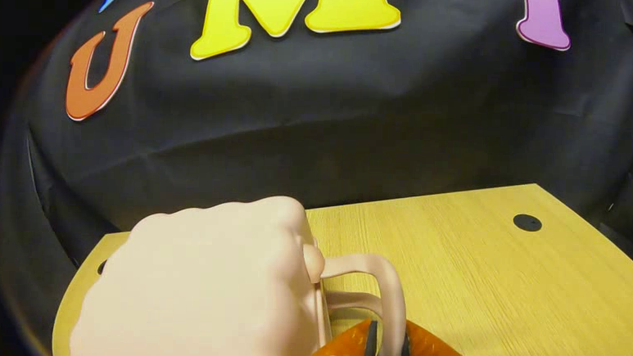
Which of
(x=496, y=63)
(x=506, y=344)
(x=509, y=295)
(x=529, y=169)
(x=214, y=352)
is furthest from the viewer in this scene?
(x=529, y=169)

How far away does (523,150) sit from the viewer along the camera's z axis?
417mm

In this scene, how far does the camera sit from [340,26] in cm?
34.8

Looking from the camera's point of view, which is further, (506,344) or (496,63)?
(496,63)

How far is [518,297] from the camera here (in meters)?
0.19

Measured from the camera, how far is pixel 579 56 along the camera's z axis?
0.925 ft

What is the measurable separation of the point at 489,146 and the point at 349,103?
0.29 meters

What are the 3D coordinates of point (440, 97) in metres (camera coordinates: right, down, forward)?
(0.199, -0.165, 0.391)

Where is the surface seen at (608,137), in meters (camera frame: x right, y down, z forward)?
(0.715, -0.175, 0.336)

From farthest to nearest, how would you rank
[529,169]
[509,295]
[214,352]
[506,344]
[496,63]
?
[529,169], [496,63], [509,295], [506,344], [214,352]

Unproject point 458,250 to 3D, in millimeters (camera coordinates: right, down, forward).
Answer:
(188, 109, 298)

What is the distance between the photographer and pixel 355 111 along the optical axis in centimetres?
41.3

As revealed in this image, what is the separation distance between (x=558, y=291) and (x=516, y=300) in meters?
0.07

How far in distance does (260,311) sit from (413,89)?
16.21 inches

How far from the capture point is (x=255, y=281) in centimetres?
12.6

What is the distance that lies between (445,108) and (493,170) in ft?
0.63

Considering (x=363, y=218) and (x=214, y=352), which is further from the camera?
(x=363, y=218)

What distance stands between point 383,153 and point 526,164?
13.01 inches

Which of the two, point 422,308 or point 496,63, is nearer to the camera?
point 422,308

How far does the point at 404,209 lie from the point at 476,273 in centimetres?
19.1

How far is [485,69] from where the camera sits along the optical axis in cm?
35.6

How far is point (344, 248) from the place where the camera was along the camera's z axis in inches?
13.93

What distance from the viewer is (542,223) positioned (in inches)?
11.75
